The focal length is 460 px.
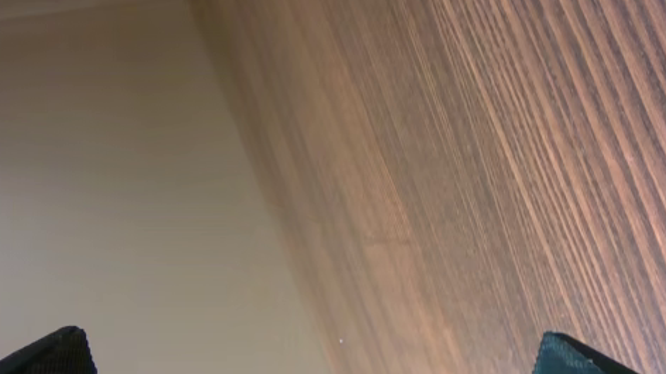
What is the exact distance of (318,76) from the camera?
1.344 feet

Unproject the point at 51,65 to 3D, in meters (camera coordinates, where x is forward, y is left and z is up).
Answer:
(0.621, 0.396, 0.171)

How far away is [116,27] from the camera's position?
0.662m

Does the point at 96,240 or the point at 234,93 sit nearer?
the point at 96,240

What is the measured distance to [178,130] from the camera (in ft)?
2.194

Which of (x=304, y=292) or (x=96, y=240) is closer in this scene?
(x=96, y=240)

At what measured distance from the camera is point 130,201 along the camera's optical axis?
24.74 inches

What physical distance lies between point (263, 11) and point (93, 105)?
320mm

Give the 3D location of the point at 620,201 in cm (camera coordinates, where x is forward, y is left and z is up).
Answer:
(19.8, -12.2, -0.6)

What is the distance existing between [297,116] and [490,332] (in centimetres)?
28.1

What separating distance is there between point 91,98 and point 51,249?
8.48 inches

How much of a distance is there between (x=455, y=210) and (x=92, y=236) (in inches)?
19.99

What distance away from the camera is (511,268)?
27.1 cm

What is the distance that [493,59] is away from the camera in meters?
0.231

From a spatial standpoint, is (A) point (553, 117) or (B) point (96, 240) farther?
(B) point (96, 240)

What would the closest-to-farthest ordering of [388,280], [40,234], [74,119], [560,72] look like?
[560,72] < [388,280] < [40,234] < [74,119]

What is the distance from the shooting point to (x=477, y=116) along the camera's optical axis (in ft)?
0.833

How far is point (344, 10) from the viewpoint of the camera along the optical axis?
0.334 m

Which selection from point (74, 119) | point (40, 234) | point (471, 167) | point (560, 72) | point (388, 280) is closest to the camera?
point (560, 72)

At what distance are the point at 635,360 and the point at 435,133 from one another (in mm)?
156

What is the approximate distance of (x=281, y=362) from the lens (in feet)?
2.182

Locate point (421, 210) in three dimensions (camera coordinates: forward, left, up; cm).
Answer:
(33.4, -6.3, -1.7)

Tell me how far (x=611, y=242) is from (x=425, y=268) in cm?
16.2
